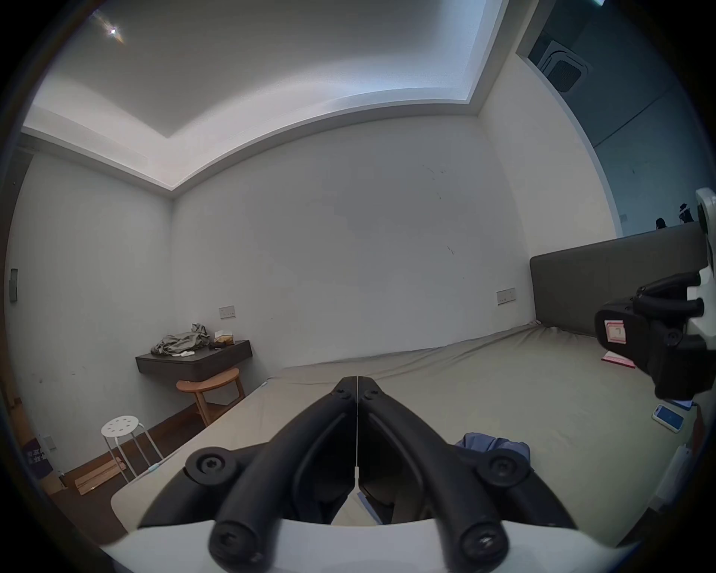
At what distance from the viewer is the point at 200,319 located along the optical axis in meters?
1.60

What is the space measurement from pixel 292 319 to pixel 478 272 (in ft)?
4.54

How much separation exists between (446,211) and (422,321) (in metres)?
0.80

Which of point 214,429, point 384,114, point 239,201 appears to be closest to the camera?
point 214,429

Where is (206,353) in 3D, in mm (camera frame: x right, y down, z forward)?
(-1012, 442, 1136)

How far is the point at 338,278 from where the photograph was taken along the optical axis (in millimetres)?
1462

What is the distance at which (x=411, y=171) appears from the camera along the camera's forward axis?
140.4 cm

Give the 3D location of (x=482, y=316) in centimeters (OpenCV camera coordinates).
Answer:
(88.8, 20.9, 135.0)

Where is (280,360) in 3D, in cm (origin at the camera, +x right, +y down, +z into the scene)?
(-60.5, 56.4, 151.6)

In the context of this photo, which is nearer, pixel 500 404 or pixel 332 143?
pixel 500 404

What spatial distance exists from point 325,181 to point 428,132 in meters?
0.96

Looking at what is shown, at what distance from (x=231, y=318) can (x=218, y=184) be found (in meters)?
1.28

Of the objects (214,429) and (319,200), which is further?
(319,200)

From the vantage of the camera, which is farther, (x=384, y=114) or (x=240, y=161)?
(x=240, y=161)

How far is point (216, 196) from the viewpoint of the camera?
1590 millimetres

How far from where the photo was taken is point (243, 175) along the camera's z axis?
5.111 feet

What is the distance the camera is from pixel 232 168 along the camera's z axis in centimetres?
157.5

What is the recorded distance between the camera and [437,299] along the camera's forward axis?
1388 mm

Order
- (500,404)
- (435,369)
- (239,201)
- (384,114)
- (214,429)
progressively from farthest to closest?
(239,201) > (384,114) > (435,369) > (214,429) > (500,404)

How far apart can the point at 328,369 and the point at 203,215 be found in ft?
5.93

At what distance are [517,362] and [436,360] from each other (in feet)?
1.52

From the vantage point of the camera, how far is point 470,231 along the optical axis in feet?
4.46

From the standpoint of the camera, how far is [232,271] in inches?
61.41
